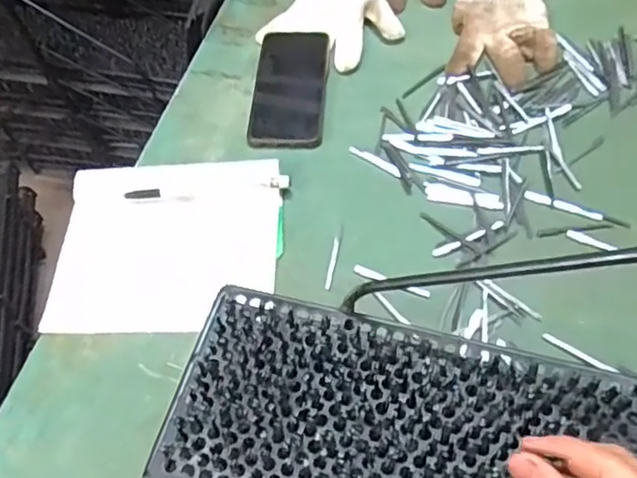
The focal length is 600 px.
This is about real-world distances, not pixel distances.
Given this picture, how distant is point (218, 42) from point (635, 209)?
0.480 metres

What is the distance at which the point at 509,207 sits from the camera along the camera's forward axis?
0.549 m

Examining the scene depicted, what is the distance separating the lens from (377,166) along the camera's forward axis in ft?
1.950

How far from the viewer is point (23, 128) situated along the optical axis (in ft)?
4.381

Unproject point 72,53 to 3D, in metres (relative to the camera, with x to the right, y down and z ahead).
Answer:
(-0.454, -0.342, 1.112)

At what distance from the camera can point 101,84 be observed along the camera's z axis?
1.136 m

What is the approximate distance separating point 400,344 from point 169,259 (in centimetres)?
23.5

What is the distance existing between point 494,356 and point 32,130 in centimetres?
125.2

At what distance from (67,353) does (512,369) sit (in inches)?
13.84

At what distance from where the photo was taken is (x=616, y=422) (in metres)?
0.374

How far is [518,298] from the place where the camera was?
0.499 meters

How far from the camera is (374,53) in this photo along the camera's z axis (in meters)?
0.684

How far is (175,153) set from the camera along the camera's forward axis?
612 mm

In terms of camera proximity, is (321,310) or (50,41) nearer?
(321,310)

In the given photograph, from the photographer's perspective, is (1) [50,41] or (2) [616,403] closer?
(2) [616,403]

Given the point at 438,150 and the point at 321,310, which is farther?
the point at 438,150

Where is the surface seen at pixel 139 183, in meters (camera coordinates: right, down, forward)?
(-0.169, -0.052, 0.567)

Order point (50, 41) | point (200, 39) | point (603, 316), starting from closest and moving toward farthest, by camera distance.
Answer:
point (603, 316)
point (200, 39)
point (50, 41)

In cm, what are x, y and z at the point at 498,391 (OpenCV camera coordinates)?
(11.5, 9.7, 38.4)

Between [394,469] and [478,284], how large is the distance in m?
0.194

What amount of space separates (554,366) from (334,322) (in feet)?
0.481

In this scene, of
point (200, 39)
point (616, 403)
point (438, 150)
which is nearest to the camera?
point (616, 403)

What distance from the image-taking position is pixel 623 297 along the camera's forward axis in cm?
50.2
